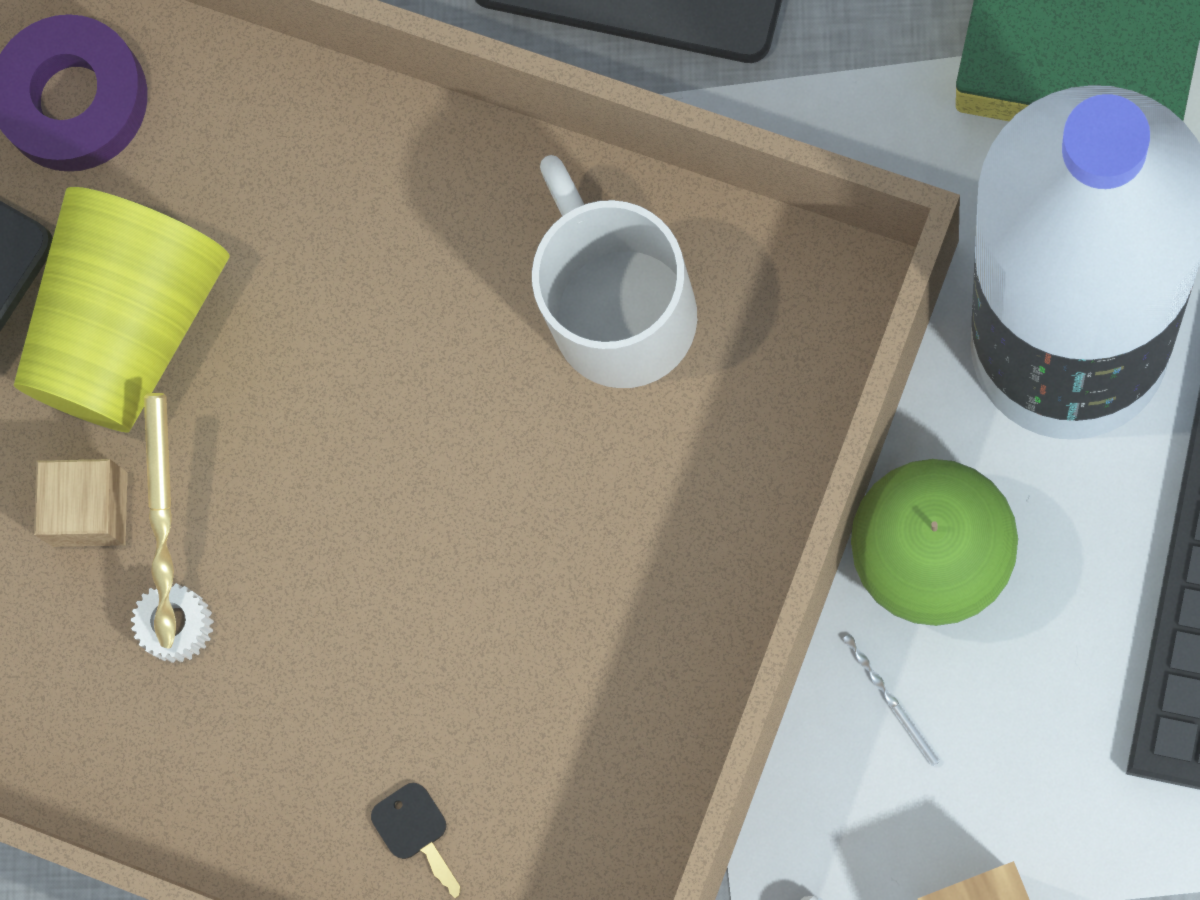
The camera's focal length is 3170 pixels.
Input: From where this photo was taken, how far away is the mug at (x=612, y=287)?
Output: Estimated at 1.43 m.
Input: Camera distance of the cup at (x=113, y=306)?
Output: Looks like 1.38 m.
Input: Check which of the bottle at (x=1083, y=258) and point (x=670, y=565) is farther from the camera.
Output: Point (x=670, y=565), by depth.
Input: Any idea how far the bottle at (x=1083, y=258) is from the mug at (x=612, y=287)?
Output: About 0.32 m.
